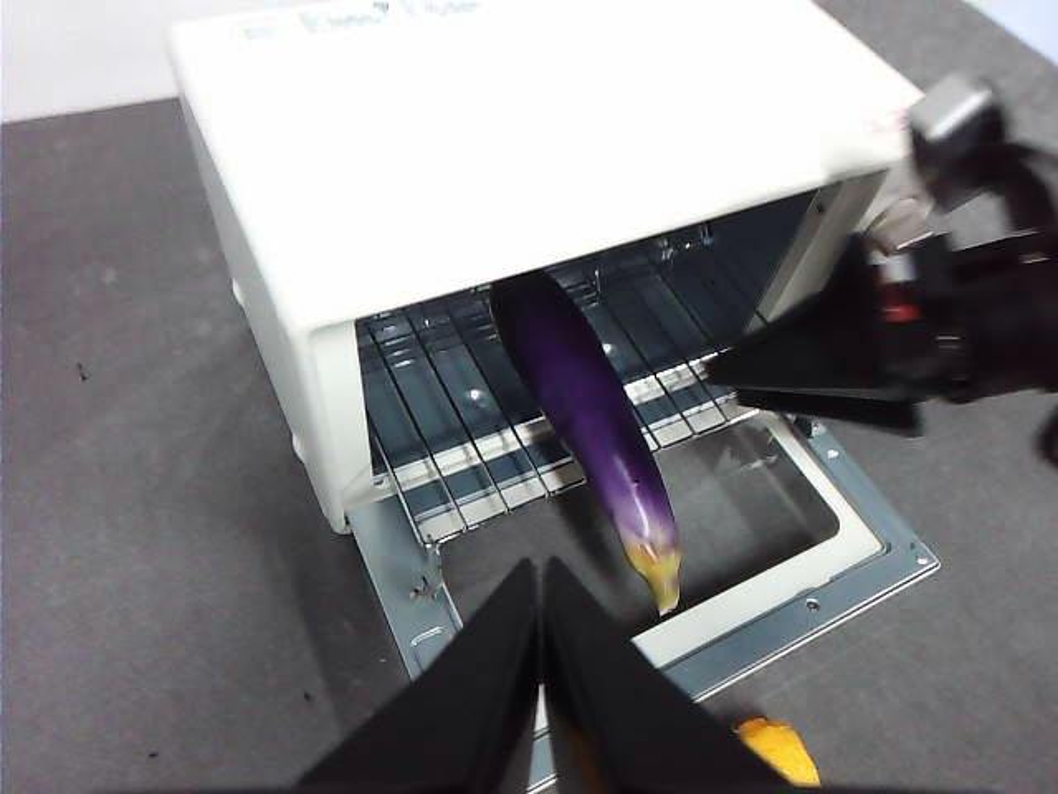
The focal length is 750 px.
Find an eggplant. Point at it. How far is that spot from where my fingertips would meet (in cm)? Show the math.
Where the fingertips would meet: pixel (547, 578), depth ≈ 12.3 cm
Eggplant: pixel (552, 346), depth ≈ 39.5 cm
Forward = object depth - fingertip depth = 39.5 - 12.3 = 27.2 cm
Right of the fingertips ≈ 0.5 cm
Down from the fingertips ≈ -5.7 cm
Total distance = √(forward² + right² + down²) = √(27.2² + 0.5² + (-5.7)²) = 27.8 cm
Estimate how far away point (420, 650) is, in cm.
37.8
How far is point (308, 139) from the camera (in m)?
0.320
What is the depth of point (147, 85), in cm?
63.9
